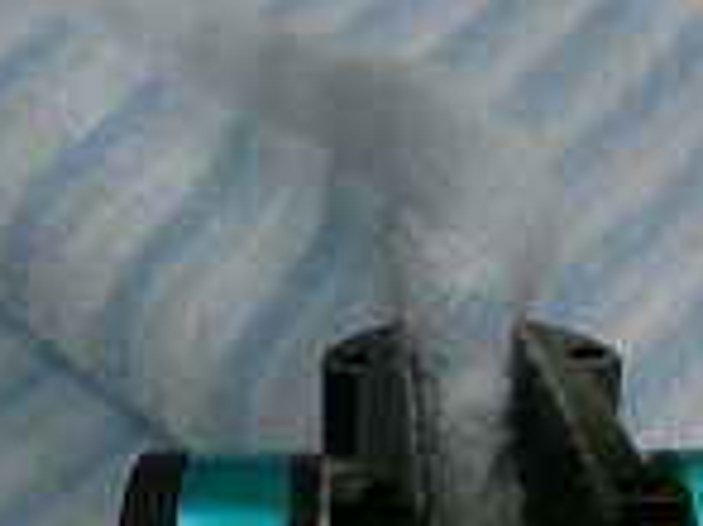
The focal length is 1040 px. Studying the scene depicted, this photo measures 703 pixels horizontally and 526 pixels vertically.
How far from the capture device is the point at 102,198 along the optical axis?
15.6 centimetres

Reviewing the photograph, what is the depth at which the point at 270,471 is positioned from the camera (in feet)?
0.271

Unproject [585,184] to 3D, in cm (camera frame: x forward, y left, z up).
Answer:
(19.5, -4.3, 1.4)

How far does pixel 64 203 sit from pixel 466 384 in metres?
0.077

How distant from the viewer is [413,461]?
0.261ft

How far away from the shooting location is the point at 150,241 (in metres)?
0.146

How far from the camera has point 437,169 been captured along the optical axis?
0.132 meters

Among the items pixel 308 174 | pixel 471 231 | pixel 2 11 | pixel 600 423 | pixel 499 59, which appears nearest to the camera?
pixel 600 423

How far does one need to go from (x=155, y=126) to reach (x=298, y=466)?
0.309 feet

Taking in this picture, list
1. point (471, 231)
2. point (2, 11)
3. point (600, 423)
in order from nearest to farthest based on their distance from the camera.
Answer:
point (600, 423) < point (471, 231) < point (2, 11)

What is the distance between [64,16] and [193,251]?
0.061 meters

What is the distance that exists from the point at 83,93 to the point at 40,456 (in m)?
0.058

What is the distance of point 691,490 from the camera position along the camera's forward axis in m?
0.077

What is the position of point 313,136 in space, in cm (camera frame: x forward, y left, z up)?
(15.3, 0.6, 1.8)

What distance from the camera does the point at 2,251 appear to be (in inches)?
6.36

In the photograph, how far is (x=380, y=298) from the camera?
0.127 m

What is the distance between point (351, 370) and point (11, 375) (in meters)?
0.091

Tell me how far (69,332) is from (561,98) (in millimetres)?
110

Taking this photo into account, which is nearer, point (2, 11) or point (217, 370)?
point (217, 370)

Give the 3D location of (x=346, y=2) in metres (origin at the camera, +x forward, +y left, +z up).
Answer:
(0.234, 0.001, 0.056)

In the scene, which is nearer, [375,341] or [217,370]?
[375,341]

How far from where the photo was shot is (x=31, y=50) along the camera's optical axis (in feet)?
0.577

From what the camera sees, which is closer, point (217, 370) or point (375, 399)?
point (375, 399)
